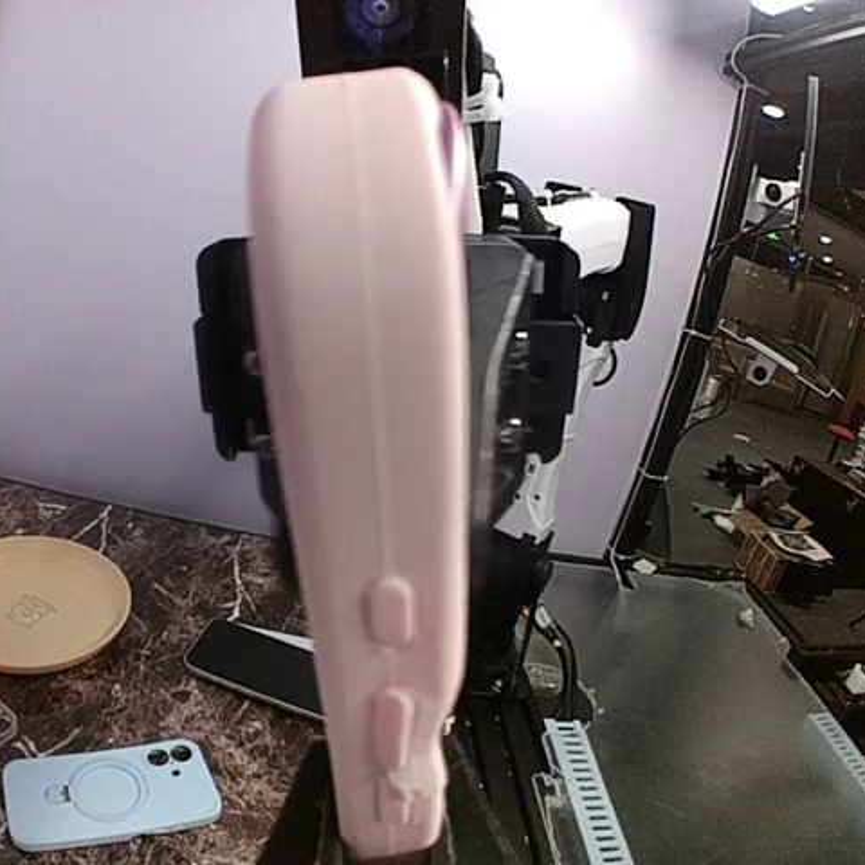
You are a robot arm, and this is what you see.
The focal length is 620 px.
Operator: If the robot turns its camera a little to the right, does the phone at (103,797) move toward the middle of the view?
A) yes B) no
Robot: B) no
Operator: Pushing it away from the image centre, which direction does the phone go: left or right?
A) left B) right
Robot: A) left
